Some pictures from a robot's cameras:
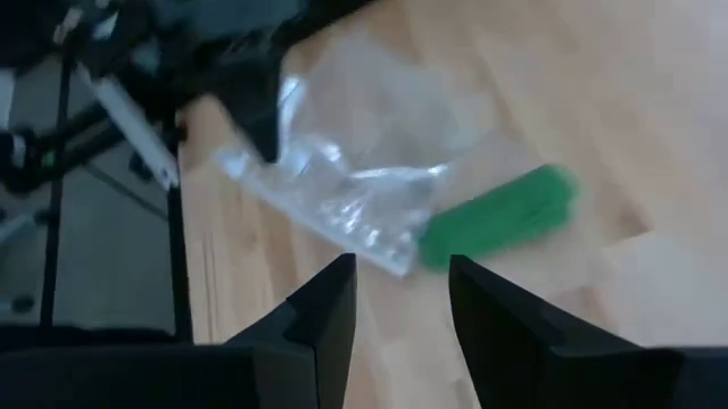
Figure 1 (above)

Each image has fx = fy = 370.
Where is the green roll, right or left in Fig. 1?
right
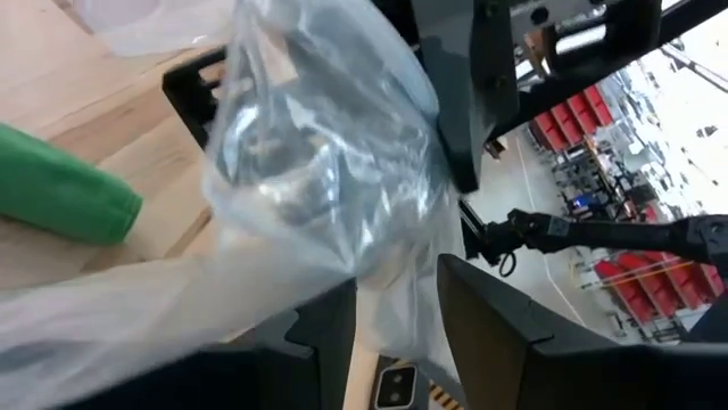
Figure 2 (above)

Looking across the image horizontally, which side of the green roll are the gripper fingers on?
right
